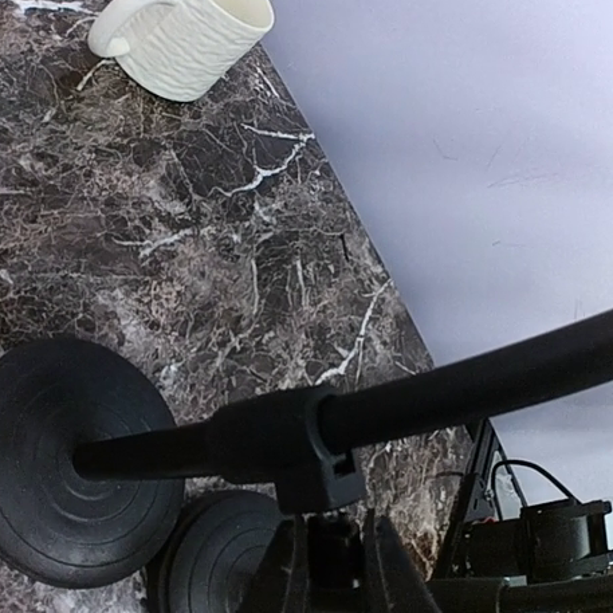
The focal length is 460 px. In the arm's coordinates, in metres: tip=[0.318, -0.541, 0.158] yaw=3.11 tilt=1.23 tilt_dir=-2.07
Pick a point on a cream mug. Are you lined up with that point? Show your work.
Cream mug: at (180, 26)
Going straight down, the gripper lands at: (101, 529)
Offset right in the image ≈ -0.054 m (measured in the arm's xy plane; from this camera angle, the point appears right of the landing spot)
Offset up in the image ≈ 0.272 m
Image right, in the arm's axes = (cos(yaw), sin(yaw)) = (cos(3.11), sin(3.11)) = (-1.000, 0.032)
Image up, in the arm's axes = (-sin(yaw), cos(yaw)) = (-0.032, -1.000)
Move = offset right × image right + offset up × image up = -0.054 × (-1.000, 0.032) + 0.272 × (-0.032, -1.000) = (0.045, -0.274) m
Goal = tip + move = (0.318, -0.541) + (0.045, -0.274) = (0.363, -0.815) m
Length of the move = √(0.045² + (-0.274)²) = 0.278 m
Lined up (within 0.02 m)? 0.278 ≥ 0.02, so no
